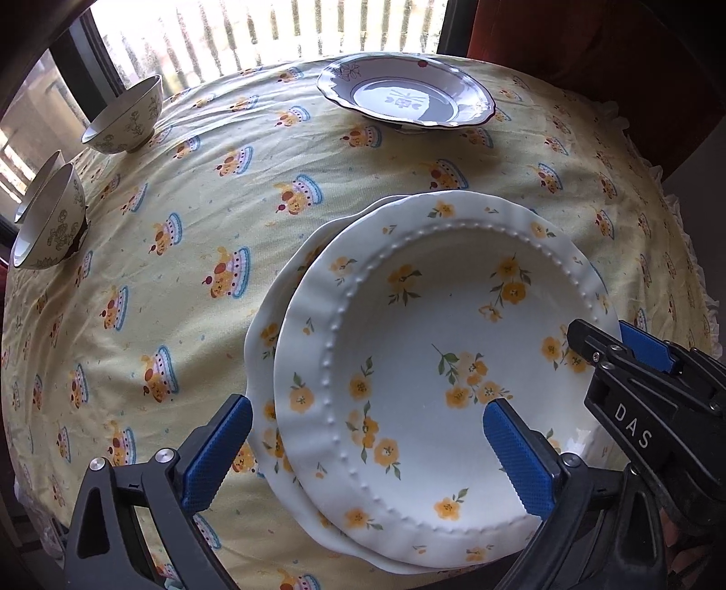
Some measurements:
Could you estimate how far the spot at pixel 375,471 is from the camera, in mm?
119
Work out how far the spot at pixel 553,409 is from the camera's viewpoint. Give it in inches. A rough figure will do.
5
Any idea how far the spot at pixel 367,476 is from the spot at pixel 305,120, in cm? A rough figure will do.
29
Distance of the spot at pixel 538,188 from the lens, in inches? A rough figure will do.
8
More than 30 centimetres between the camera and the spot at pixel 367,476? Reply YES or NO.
NO
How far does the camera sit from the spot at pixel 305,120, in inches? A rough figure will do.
9
